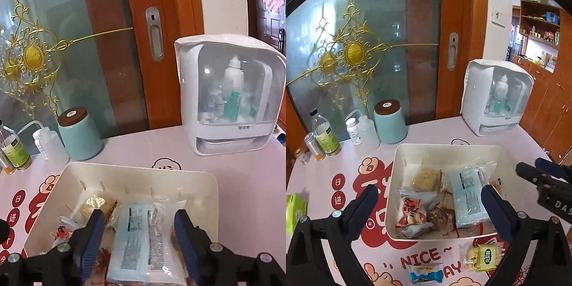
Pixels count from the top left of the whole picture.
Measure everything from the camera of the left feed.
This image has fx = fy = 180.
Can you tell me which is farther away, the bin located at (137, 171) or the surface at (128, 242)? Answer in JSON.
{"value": "bin located at (137, 171)"}

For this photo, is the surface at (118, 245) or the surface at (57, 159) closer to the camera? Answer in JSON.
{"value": "surface at (118, 245)"}

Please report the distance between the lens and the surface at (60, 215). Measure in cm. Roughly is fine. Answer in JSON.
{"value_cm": 31}

